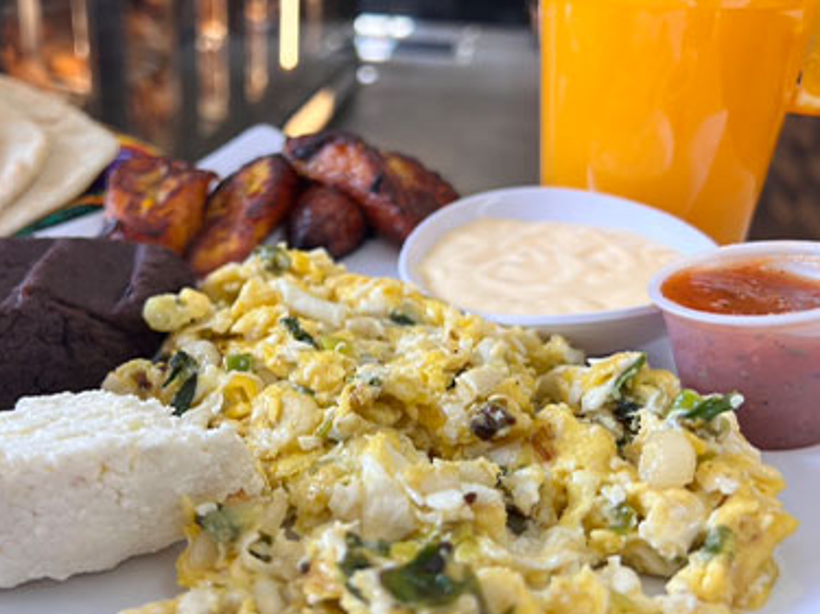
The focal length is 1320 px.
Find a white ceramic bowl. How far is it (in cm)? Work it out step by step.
Pixel: (578, 215)
Opposite edges: (418, 226), (713, 248)
Span in pixels = sqrt((713 - 418)^2 + (248 - 226)^2) = 296 px
Real span: about 7.8 cm
Distance from the camera = focal length * real span / span in pixels = 1320 * 7.8 / 296 = 34.8 cm
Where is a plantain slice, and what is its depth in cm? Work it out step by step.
Pixel: (243, 213)
Opposite edges: (195, 269), (287, 162)
Span in pixels = sqrt((287 - 195)^2 + (269 - 162)^2) = 141 px
Real span: about 3.9 cm
Distance from the camera = focal length * real span / span in pixels = 1320 * 3.9 / 141 = 36.5 cm
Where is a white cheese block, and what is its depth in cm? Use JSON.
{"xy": [14, 488], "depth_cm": 24.2}
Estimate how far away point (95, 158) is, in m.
0.42
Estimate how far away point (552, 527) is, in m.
0.26
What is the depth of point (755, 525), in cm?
24.9
